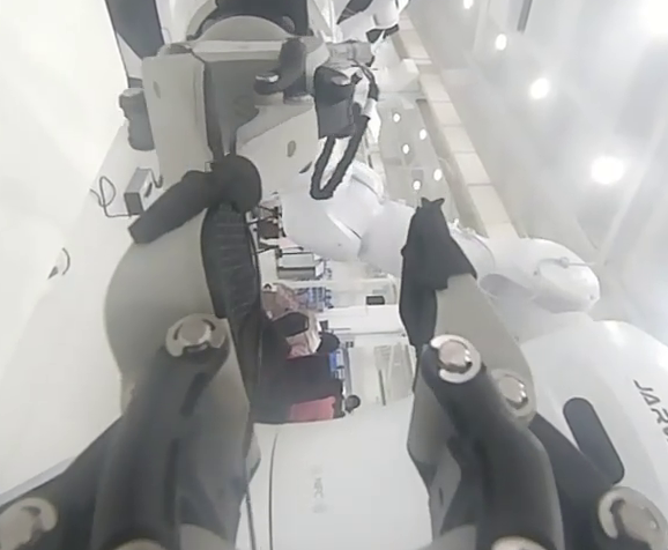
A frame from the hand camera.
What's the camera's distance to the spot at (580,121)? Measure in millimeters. approx. 5333 mm
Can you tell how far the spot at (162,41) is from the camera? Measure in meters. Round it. approx. 2.14 m
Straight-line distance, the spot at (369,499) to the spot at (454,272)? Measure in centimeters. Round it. approx. 37 cm
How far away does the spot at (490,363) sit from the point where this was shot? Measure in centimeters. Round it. approx. 9 cm
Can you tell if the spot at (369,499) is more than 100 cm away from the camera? nope
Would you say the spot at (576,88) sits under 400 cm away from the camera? nope
